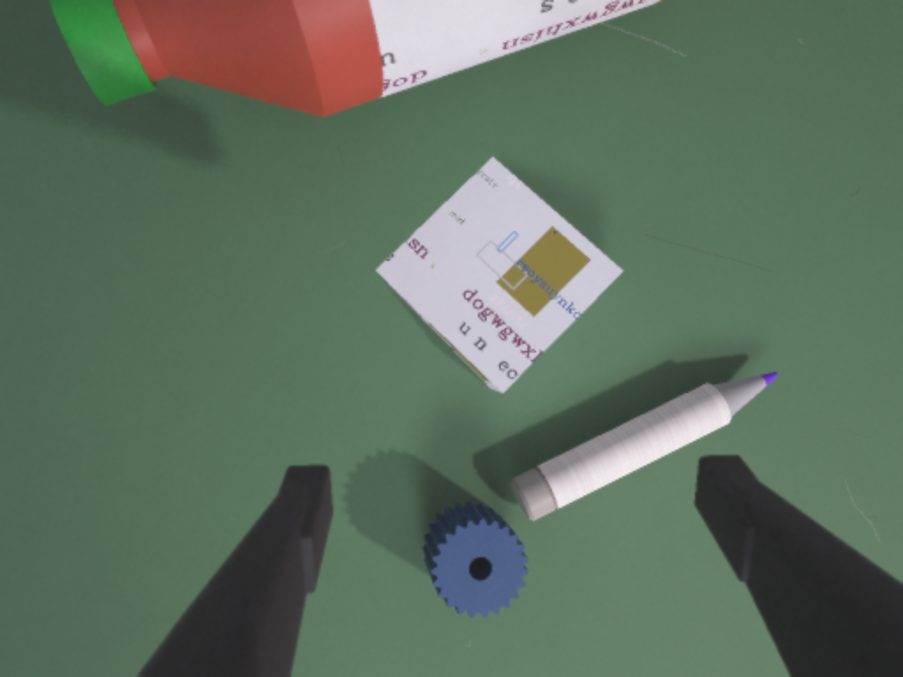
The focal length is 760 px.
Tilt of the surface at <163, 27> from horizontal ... 44 degrees
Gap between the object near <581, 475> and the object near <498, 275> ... 3 centimetres
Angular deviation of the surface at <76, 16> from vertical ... 88 degrees
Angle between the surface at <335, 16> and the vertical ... 49 degrees
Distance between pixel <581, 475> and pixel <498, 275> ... 6 centimetres
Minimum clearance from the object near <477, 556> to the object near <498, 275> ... 4 centimetres
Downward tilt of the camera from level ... 82 degrees
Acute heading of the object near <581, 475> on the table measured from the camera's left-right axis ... 24 degrees
